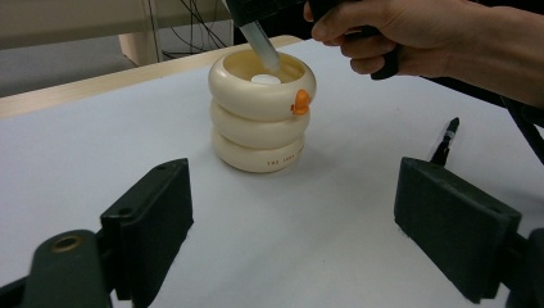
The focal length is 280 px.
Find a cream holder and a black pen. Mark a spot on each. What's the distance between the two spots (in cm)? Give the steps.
Cream holder: pixel (259, 112), depth ~ 23.5 cm
Black pen: pixel (443, 154), depth ~ 33.2 cm
Offset across the image ~ 21.9 cm
Depth offset = 33.2 - 23.5 = 9.7 cm
Distance = sqrt(offset across the image**2 + depth offset**2) = sqrt(21.9**2 + 9.7**2) = 24.0 cm
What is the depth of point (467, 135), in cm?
38.8
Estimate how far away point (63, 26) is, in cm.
125.6
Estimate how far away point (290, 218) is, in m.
0.249
